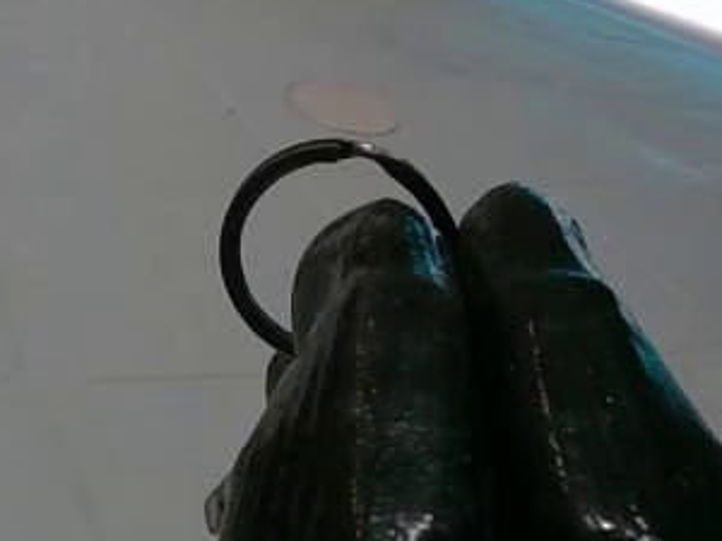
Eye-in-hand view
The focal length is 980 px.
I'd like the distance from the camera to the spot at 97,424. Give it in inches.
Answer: around 9.0 inches
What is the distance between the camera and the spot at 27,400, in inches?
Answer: around 9.0 inches
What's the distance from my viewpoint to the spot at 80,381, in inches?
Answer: around 9.4 inches
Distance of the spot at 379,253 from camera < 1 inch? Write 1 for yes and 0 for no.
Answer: 0
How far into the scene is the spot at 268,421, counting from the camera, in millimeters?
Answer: around 69 millimeters
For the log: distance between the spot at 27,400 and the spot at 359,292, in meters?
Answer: around 0.174 meters
